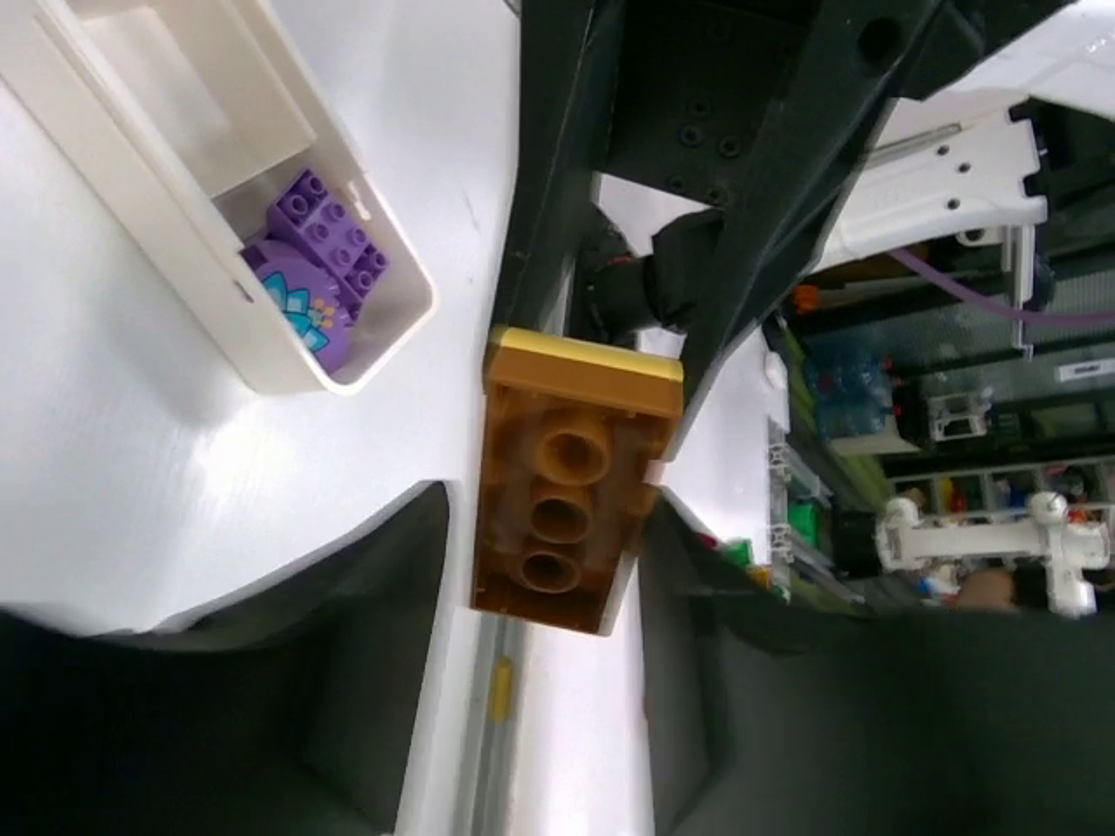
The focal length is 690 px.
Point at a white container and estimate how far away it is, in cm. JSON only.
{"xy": [183, 105], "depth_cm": 32.6}
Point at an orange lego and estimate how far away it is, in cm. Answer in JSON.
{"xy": [582, 413], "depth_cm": 11.6}
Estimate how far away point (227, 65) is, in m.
0.326
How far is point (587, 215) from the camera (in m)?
0.177
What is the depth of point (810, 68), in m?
0.116
